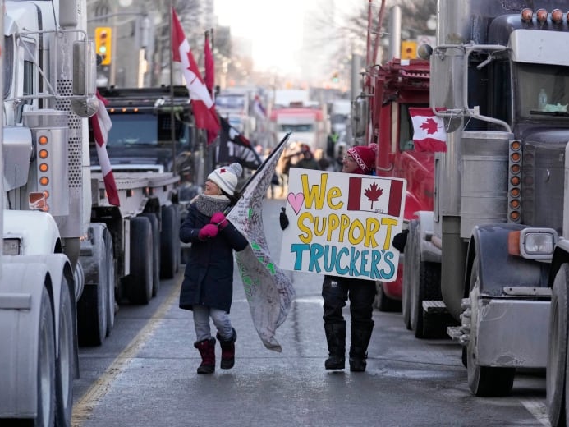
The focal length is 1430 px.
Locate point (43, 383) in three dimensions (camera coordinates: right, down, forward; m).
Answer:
(-1.28, 0.90, 7.61)

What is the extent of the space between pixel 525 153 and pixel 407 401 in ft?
6.72

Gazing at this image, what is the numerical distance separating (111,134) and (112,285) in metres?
10.8

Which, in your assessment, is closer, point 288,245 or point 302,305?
point 288,245

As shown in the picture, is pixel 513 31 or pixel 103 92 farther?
pixel 103 92

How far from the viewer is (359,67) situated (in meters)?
29.5

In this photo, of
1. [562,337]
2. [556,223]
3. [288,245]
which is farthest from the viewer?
[288,245]

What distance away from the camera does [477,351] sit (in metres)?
9.40

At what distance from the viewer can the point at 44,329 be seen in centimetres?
758

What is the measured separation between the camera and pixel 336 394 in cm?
1024

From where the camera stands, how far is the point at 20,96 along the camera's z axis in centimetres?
1108

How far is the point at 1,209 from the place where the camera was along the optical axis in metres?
6.06

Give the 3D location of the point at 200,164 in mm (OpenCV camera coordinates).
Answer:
(-1575, -919, 26957)

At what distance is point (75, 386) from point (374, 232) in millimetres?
2806

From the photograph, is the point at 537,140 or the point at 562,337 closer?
the point at 562,337

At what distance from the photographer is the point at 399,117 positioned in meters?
17.2

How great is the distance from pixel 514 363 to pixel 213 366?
9.35ft

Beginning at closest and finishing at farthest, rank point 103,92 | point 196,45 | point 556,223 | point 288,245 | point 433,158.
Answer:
point 556,223
point 288,245
point 433,158
point 103,92
point 196,45

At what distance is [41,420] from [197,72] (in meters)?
18.3

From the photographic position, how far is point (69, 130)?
11.7 meters

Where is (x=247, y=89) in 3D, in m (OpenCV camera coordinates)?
(-1.92, -6.41, 74.32)

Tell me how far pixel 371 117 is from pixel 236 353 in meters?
6.25

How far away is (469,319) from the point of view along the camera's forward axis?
10.0 meters
